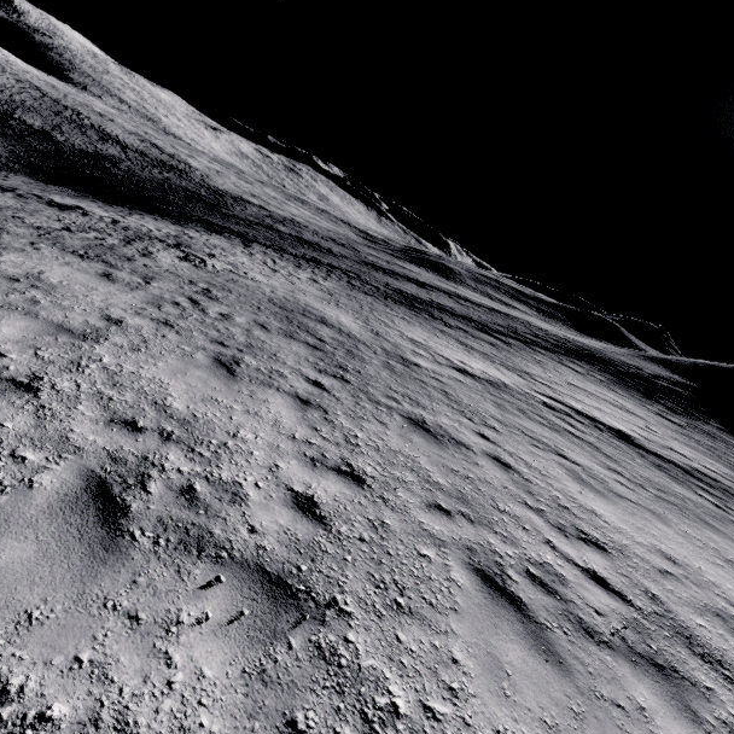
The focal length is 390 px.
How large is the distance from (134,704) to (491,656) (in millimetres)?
2794

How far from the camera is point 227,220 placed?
5073 centimetres

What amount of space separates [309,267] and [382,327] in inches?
702

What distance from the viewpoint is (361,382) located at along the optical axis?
31.6ft

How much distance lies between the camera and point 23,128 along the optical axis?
60.9m

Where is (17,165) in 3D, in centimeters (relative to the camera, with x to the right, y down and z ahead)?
(-4027, -2319, 4537)

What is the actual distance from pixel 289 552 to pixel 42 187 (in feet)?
162

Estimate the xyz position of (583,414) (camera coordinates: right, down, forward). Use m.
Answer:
(9.79, 2.15, 17.27)

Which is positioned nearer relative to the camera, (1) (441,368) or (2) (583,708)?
(2) (583,708)

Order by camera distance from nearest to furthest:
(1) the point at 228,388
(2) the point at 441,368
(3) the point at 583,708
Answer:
1. (3) the point at 583,708
2. (1) the point at 228,388
3. (2) the point at 441,368

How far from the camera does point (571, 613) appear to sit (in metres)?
4.32

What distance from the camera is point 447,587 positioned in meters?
4.01

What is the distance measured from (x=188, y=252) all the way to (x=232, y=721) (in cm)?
2185

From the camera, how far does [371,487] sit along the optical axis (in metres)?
5.27

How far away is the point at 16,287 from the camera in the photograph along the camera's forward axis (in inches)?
296

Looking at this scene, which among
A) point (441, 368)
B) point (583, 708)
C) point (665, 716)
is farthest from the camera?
point (441, 368)

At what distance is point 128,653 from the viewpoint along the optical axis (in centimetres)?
246

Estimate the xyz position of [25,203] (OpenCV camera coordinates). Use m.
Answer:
(-16.85, -8.09, 19.44)

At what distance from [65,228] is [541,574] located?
1965 cm

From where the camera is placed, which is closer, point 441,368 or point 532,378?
point 441,368

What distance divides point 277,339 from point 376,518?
6883 millimetres

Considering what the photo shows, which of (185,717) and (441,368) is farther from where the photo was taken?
(441,368)

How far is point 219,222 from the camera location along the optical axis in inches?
1839
